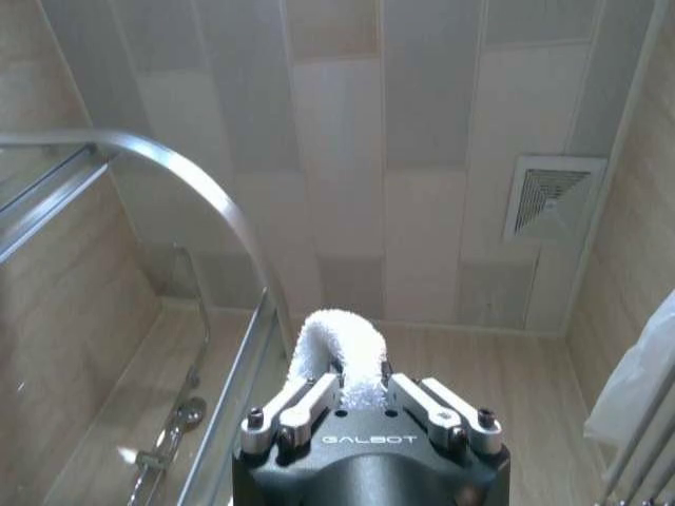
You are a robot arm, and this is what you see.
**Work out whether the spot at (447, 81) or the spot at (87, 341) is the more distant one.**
The spot at (87, 341)

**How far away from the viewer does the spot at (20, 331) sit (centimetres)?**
Approx. 119.2 cm

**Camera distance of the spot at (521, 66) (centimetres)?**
Approx. 108.2 cm

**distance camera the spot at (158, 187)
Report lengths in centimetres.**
Approx. 152.2 cm

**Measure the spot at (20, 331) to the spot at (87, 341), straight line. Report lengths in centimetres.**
Approx. 25.8 cm

